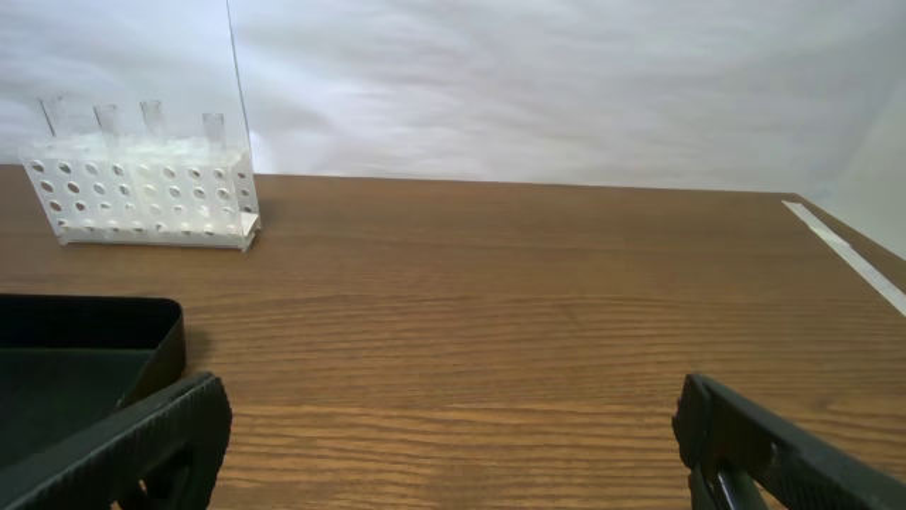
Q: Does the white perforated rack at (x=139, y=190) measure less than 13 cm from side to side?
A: yes
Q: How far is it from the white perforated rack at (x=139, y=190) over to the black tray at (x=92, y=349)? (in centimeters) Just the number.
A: 16.1
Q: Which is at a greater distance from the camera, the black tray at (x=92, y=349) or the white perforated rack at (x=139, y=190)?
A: white perforated rack
